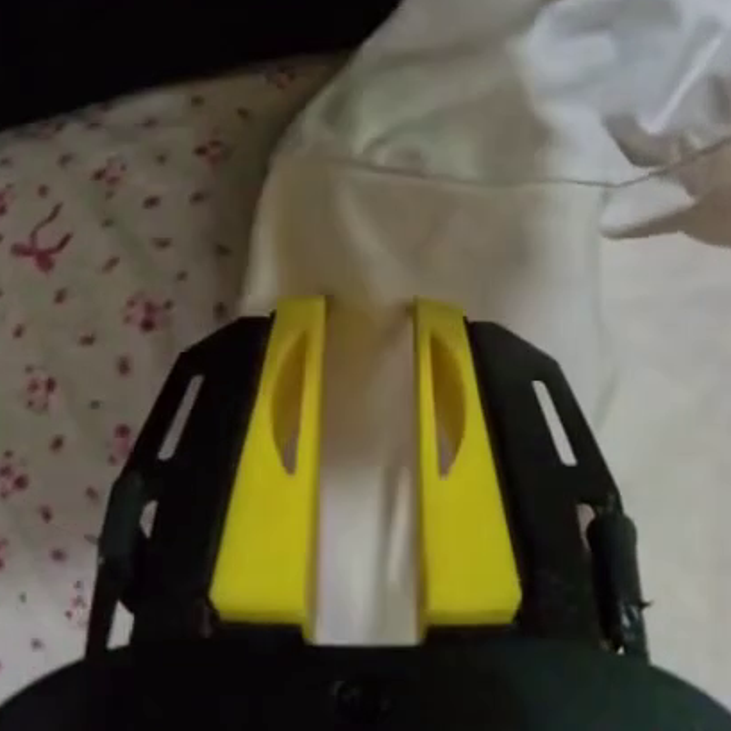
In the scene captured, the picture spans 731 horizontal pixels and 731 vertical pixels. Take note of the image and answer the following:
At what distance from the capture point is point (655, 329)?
0.223 metres

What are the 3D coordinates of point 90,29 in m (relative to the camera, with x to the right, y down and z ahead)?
(-0.119, -0.139, 0.164)

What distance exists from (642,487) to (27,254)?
0.974ft

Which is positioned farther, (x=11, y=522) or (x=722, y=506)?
(x=722, y=506)

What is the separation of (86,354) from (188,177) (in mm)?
89

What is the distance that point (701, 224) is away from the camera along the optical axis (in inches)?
9.25

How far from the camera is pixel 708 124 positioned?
206mm

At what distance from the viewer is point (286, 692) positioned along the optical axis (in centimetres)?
5.0

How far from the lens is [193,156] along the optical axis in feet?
0.679

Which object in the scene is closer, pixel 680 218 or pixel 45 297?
pixel 45 297

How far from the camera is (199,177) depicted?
0.676 feet

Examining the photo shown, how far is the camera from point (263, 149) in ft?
0.694

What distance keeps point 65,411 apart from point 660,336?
0.890 feet

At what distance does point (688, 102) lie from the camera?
7.99 inches

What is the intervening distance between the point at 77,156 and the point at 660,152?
29.2 centimetres

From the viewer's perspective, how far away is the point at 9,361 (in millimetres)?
184

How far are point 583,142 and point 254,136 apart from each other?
6.33 inches

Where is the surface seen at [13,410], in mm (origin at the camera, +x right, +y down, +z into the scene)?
(-147, 22, 181)

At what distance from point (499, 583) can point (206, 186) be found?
0.649ft

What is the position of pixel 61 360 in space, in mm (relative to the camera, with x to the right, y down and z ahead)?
(-126, 0, 187)

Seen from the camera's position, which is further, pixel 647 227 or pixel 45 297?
pixel 647 227
